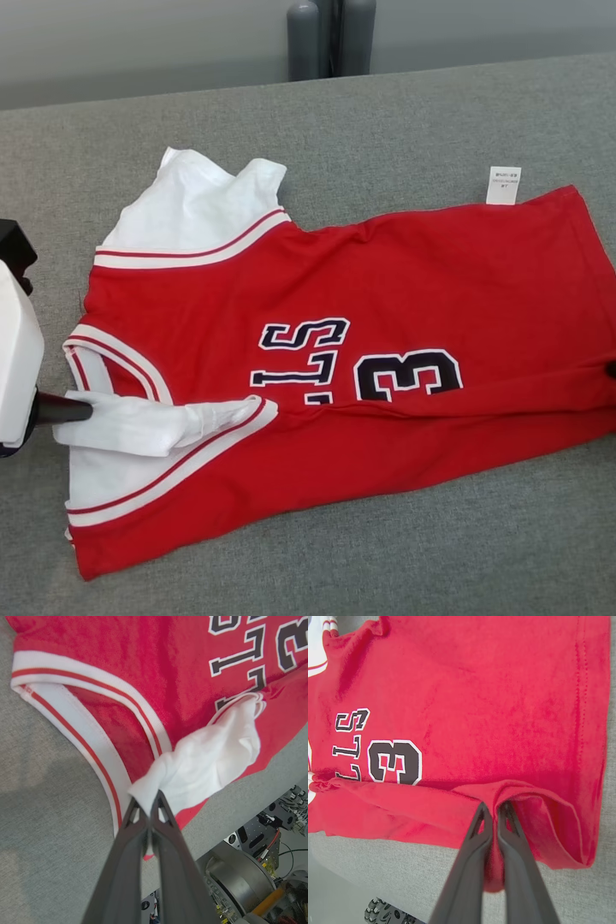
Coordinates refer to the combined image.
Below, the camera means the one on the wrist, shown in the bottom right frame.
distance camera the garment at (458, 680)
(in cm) 16.7 centimeters
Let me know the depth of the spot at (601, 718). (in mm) 110 millimeters
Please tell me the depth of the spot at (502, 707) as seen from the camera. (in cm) 14.4 centimeters
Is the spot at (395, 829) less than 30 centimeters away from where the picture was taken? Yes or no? yes
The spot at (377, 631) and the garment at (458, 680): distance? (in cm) 11.7 centimeters
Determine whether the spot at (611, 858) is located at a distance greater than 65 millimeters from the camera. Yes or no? yes
